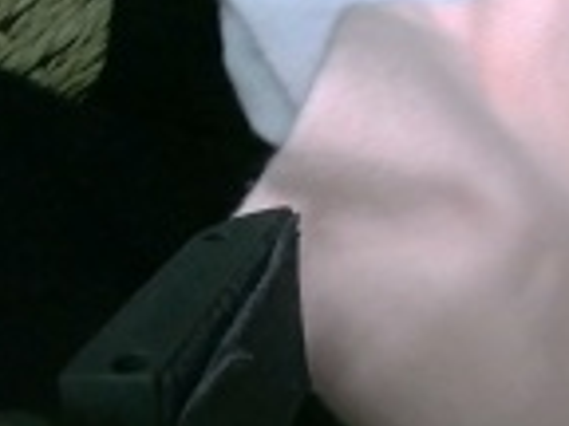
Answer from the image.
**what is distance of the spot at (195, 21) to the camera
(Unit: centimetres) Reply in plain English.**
The spot at (195, 21) lies at roughly 16.4 cm from the camera.

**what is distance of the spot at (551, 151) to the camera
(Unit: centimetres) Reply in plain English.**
The spot at (551, 151) lies at roughly 11.7 cm from the camera.

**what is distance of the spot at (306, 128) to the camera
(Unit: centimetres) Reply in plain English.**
The spot at (306, 128) lies at roughly 10.4 cm from the camera.

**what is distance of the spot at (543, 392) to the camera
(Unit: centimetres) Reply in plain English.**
The spot at (543, 392) lies at roughly 9.7 cm from the camera.

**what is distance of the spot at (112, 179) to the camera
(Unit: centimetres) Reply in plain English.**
The spot at (112, 179) lies at roughly 15.6 cm from the camera.

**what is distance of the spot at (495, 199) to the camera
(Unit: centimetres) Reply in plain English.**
The spot at (495, 199) lies at roughly 10.2 cm from the camera.

